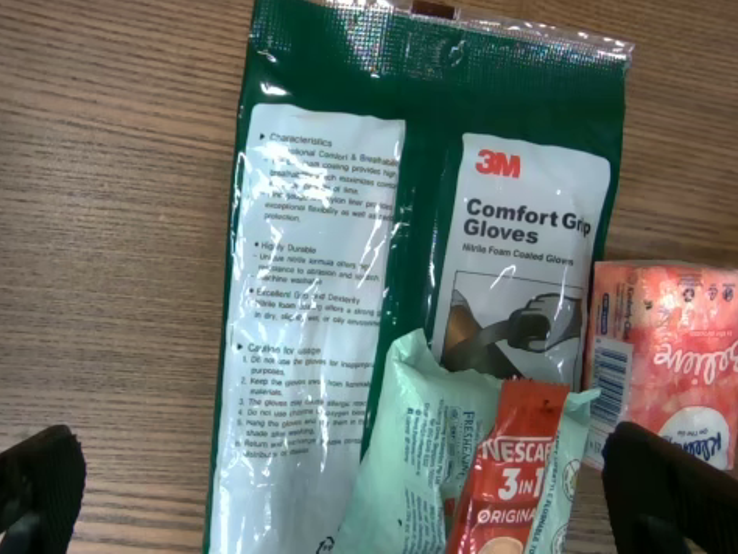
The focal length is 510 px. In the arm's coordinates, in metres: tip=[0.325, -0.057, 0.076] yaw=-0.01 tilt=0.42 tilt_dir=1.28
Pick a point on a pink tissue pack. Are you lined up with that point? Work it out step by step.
Pink tissue pack: pixel (673, 307)
Spot straight below the gripper: (316, 366)
Offset right in the image ≈ 0.116 m
Offset up in the image ≈ 0.020 m
Image right, in the arm's axes = (cos(yaw), sin(yaw)) = (cos(-0.01), sin(-0.01)) = (1.000, -0.010)
Image up, in the arm's axes = (-sin(yaw), cos(yaw)) = (0.010, 1.000)
Move = offset right × image right + offset up × image up = 0.116 × (1.000, -0.010) + 0.020 × (0.010, 1.000) = (0.116, 0.019) m
Target = tip + move = (0.325, -0.057) + (0.116, 0.019) = (0.441, -0.038) m
Length of the move = √(0.116² + 0.019²) = 0.118 m
Lined up (within 0.02 m)? 0.118 ≥ 0.02, so no
